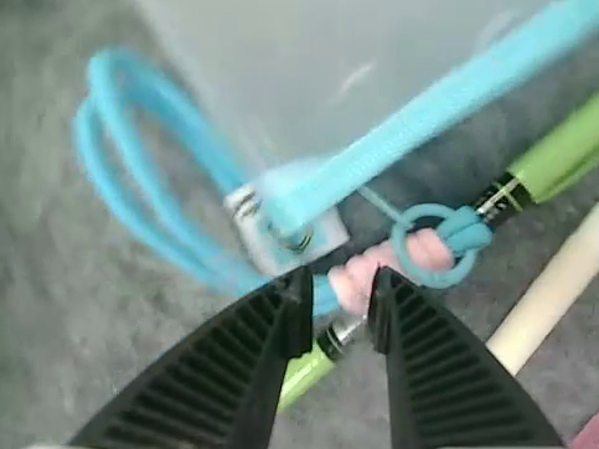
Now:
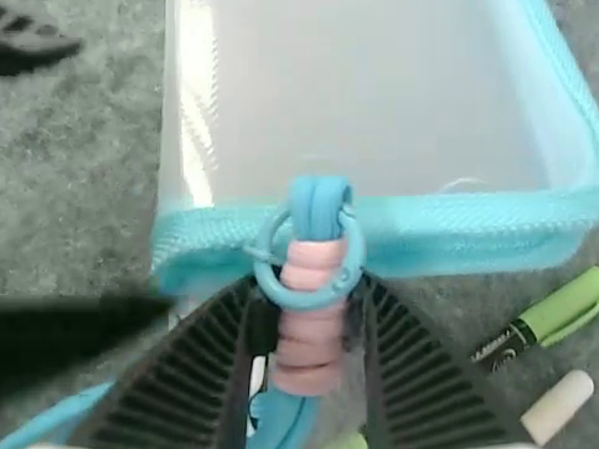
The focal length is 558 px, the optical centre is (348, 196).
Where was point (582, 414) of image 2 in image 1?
out of view
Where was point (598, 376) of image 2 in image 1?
out of view
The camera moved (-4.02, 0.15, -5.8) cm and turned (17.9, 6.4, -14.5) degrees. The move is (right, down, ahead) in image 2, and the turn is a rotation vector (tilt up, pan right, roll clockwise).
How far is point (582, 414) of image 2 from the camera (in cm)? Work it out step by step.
In image 1: out of view, so can't triangulate
Depth by eye ≈ 22.1 cm
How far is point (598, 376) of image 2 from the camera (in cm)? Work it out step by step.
In image 1: out of view, so can't triangulate
Depth by eye ≈ 22.5 cm
